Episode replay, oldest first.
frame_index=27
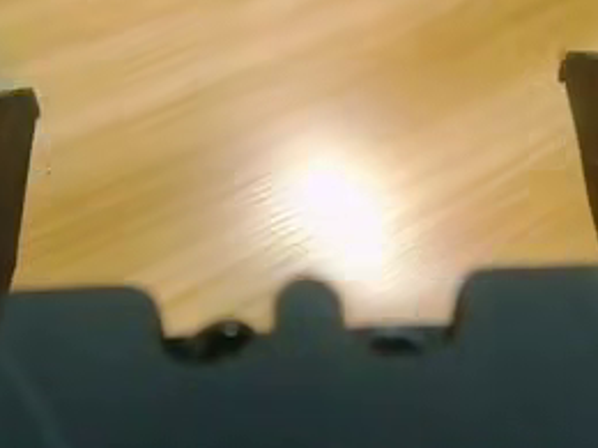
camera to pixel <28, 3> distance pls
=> 0.335 meters
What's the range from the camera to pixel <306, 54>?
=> 0.386 meters
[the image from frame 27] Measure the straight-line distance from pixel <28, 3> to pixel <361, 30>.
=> 0.187 meters
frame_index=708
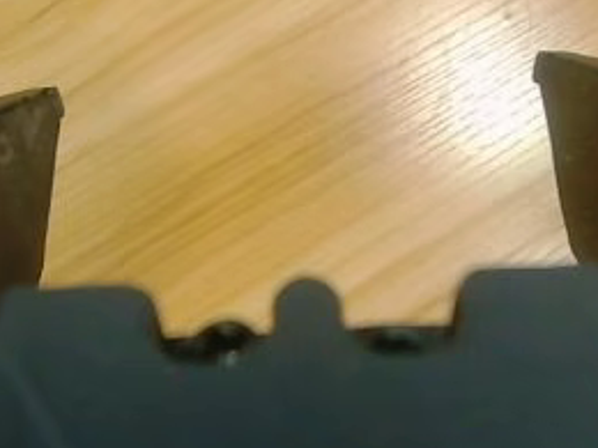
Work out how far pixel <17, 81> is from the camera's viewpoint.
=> 0.231 meters
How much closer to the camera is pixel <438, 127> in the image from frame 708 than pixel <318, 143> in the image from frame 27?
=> 0.132 meters
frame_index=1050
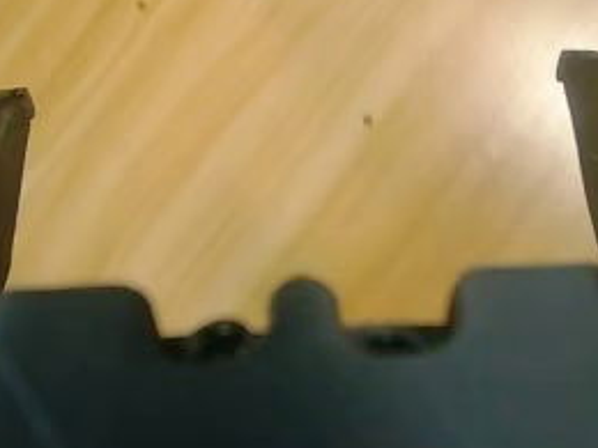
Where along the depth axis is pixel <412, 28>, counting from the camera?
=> 0.246 meters
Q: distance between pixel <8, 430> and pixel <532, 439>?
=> 0.036 meters
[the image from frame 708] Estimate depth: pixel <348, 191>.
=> 0.254 meters
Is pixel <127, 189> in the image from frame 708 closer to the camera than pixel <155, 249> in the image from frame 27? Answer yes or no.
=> yes
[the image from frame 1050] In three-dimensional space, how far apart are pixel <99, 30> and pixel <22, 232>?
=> 0.082 meters
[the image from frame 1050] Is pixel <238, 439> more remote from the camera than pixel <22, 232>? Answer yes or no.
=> no
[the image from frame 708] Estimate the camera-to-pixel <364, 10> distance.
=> 0.245 meters
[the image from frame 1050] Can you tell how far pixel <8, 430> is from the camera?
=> 0.050 meters
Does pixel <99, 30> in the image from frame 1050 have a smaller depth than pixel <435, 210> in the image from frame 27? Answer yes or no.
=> yes
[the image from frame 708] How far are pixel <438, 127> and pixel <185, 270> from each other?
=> 0.108 meters
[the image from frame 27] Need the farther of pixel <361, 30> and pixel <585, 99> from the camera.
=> pixel <361, 30>
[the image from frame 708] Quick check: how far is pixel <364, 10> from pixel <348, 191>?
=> 0.068 meters
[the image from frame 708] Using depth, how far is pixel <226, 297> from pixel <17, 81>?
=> 0.106 meters
